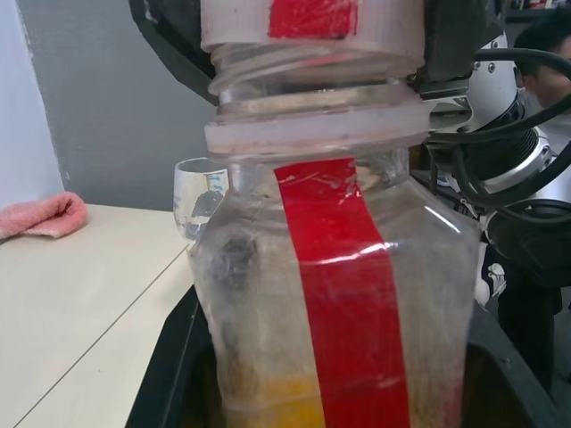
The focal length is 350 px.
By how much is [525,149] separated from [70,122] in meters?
0.747

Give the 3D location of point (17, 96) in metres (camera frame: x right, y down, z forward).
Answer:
(-0.489, -0.216, 0.621)

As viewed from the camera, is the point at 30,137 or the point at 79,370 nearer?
the point at 79,370

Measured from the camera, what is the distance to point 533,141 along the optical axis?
9.30 inches

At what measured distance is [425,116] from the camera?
0.065 meters

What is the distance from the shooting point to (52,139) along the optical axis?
0.694 metres

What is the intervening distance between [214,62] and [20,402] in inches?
13.85

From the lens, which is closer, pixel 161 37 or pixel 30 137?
pixel 161 37

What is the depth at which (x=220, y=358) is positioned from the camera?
61 mm

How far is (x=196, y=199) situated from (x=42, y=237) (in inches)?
14.88

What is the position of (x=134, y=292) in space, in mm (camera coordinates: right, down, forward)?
(-185, 91, 418)

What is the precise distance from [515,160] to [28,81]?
783mm

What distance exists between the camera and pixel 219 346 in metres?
0.061

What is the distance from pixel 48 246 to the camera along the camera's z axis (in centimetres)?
52.4

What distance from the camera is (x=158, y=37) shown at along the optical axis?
63 mm

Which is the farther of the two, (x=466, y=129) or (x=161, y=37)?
(x=466, y=129)

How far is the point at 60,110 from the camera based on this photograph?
26.38 inches

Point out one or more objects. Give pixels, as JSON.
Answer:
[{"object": "clear stemmed wine glass", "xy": [201, 199]}]
